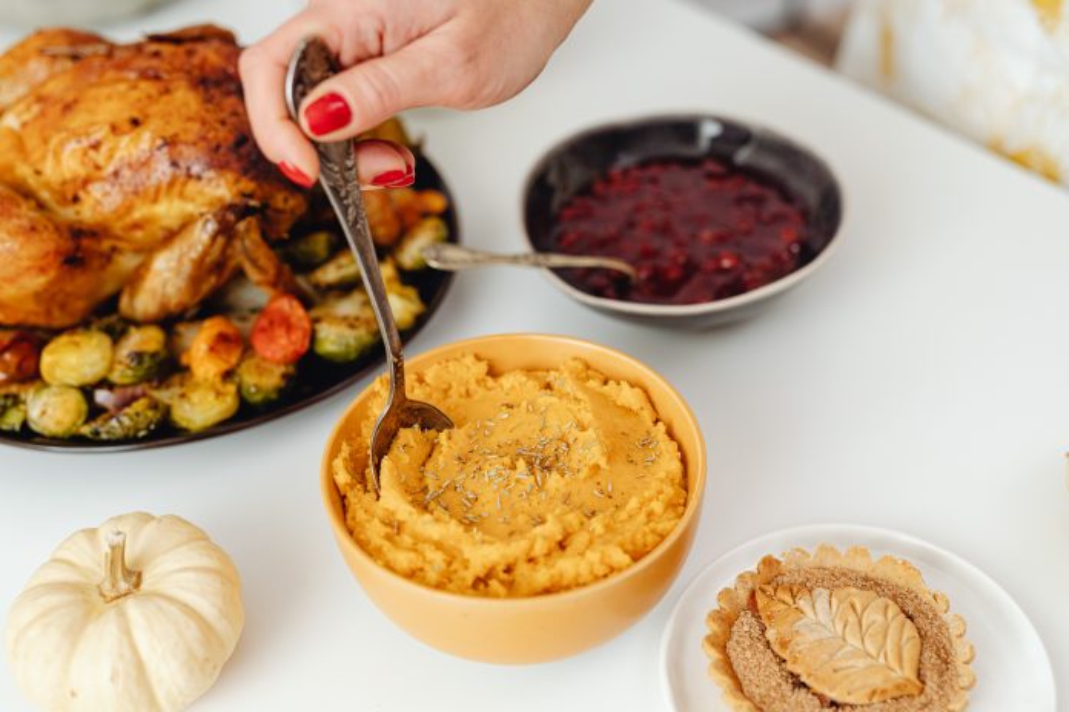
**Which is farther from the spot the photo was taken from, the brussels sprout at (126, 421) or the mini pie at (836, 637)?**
The brussels sprout.

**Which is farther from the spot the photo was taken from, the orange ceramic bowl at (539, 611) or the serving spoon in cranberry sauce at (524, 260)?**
The serving spoon in cranberry sauce.

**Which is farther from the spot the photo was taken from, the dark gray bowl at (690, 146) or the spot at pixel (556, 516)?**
The dark gray bowl at (690, 146).

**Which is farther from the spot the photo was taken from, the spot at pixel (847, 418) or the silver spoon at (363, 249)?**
The spot at pixel (847, 418).

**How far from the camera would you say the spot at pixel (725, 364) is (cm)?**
74.8 cm.

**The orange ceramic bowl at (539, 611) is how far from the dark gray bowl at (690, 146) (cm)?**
34.0 cm.

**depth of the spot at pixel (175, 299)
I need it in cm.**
74.0 cm.

